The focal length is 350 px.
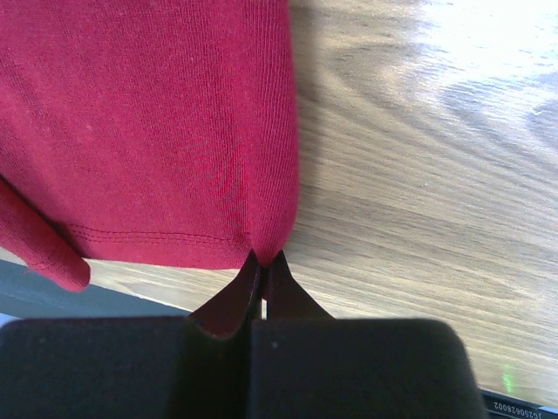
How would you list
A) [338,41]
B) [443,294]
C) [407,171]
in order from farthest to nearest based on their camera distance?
[443,294] > [407,171] > [338,41]

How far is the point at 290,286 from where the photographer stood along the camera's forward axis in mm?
101

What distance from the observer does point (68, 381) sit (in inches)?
1.19

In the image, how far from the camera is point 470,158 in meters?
0.10

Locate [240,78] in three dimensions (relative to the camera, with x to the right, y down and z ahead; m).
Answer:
(-0.010, -0.034, 0.088)

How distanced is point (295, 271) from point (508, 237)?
0.09 meters

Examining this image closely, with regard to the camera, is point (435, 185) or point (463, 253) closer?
point (435, 185)

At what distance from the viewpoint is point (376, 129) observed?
0.10m

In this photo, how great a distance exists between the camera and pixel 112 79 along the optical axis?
97mm

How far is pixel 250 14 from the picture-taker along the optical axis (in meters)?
0.07

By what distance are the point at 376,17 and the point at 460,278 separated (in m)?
0.11

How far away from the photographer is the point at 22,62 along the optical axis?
9.7cm

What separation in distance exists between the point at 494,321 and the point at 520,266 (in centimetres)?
4.8

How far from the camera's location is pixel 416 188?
0.11 metres

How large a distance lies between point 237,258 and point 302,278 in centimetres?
3.4

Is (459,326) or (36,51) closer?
(36,51)

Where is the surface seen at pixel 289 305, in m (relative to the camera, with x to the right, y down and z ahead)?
(0.002, 0.023, 0.086)

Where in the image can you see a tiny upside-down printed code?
(494, 407)
